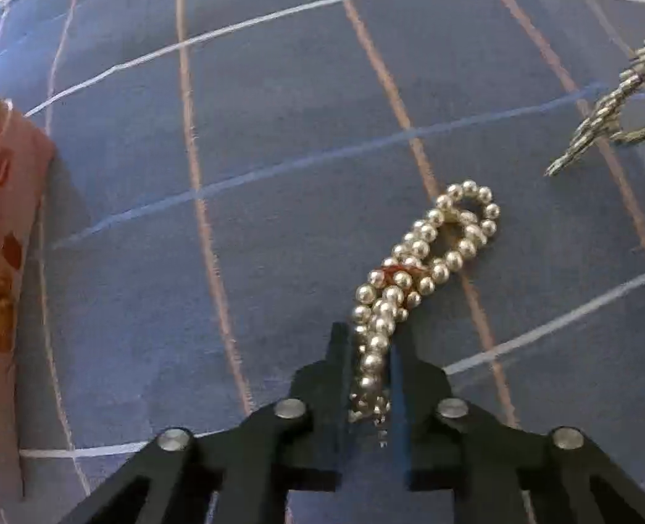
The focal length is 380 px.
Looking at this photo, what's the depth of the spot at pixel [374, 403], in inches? 4 inches
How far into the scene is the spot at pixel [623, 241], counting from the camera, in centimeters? 13 centimeters
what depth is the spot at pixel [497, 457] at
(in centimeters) 6 centimeters
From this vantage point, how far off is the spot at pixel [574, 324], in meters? 0.12 meters
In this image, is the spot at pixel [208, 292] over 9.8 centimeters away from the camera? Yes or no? yes
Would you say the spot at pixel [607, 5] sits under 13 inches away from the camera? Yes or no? yes
